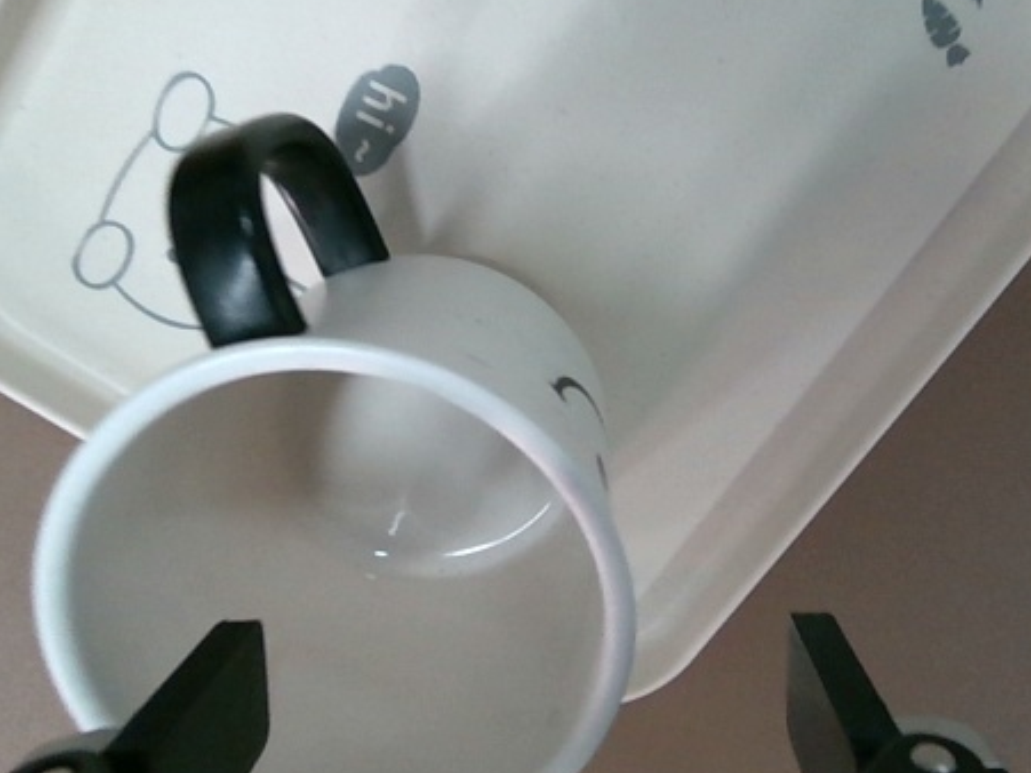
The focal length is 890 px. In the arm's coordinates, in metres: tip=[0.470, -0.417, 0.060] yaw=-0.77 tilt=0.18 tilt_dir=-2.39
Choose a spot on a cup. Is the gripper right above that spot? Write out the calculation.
Cup: at (369, 476)
Spot straight below the gripper: (543, 528)
Gap right in the image ≈ -0.045 m
Gap up in the image ≈ 0.003 m
Image right, in the arm's axes = (cos(yaw), sin(yaw)) = (cos(-0.77), sin(-0.77)) = (0.718, -0.696)
Image up, in the arm's axes = (-sin(yaw), cos(yaw)) = (0.696, 0.718)
Move = gap right × image right + gap up × image up = -0.045 × (0.718, -0.696) + 0.003 × (0.696, 0.718) = (-0.030, 0.033) m
New position = tip + move = (0.470, -0.417) + (-0.030, 0.033) = (0.440, -0.384) m
Length of the move = √((-0.030)² + 0.033²) = 0.045 m
Lined up (within 0.02 m)? 0.045 ≥ 0.02, so no
